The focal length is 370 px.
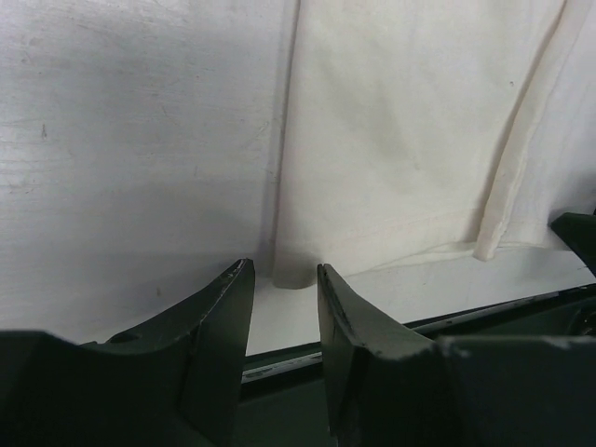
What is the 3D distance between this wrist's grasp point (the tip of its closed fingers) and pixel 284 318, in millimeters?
34

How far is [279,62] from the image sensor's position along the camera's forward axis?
120 millimetres

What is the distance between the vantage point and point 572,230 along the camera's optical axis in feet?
0.739

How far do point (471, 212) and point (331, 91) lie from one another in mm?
110

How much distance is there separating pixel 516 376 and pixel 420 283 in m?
0.185

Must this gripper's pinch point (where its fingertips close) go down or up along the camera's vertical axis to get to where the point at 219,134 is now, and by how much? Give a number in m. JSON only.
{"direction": "up", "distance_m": 0.048}

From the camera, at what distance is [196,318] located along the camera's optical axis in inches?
3.41

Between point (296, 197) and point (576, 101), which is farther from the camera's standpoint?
point (576, 101)

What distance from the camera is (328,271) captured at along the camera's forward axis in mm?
127

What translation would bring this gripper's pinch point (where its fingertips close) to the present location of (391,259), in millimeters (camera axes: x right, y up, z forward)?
(53, 1, 36)

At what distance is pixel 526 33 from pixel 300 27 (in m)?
0.114

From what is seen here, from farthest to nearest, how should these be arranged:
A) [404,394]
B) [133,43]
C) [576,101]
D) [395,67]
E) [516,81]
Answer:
[576,101] > [516,81] > [395,67] > [133,43] > [404,394]

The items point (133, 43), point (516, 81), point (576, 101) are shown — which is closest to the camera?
point (133, 43)

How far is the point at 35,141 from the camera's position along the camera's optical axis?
9.9 centimetres

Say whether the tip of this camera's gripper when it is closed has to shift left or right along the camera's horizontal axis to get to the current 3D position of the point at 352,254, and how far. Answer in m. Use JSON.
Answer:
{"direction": "right", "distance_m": 0.031}

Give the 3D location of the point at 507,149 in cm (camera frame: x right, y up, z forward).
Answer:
(10.9, 4.0, 18.7)

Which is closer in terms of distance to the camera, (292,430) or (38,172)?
(38,172)

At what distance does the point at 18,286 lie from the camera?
112 millimetres

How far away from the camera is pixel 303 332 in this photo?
181 millimetres

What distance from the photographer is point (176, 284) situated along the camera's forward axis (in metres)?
0.137

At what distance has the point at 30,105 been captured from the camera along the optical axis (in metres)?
0.096

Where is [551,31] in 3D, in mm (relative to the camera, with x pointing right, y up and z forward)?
(119, 91, 168)

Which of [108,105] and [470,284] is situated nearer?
[108,105]

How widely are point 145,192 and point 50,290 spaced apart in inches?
1.74

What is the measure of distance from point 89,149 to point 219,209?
0.045 metres

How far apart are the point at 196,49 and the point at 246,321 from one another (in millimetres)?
92

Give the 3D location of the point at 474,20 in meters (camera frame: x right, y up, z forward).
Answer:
(0.073, 0.085, 0.147)
